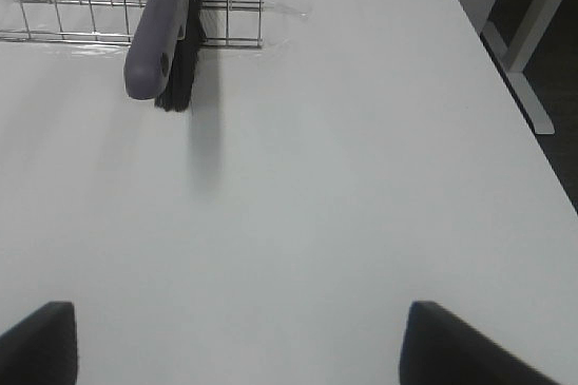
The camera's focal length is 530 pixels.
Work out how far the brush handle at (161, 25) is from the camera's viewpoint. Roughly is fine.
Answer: 38 centimetres
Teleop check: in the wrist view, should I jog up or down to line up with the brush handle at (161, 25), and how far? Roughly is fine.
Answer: up 6 centimetres
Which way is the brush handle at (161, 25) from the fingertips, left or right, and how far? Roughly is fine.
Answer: left 5 centimetres
